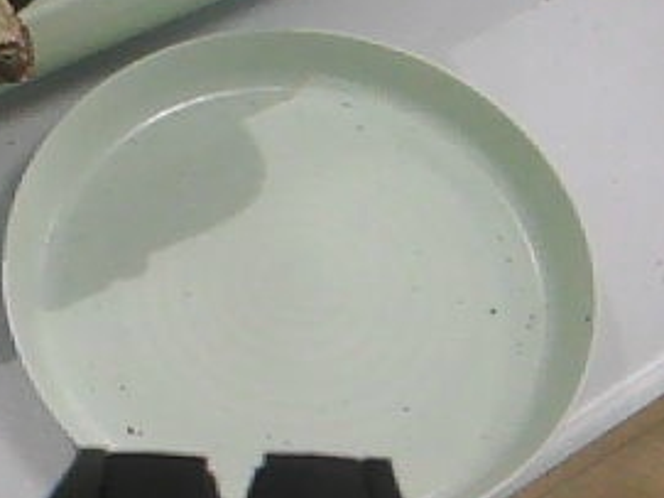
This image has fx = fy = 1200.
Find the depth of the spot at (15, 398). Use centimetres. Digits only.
35.8
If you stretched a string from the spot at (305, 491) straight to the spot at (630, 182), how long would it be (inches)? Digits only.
13.7
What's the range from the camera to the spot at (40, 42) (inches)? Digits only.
14.7
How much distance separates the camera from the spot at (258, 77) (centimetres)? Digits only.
42.3
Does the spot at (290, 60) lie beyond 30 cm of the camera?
Yes
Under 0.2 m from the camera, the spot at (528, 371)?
No
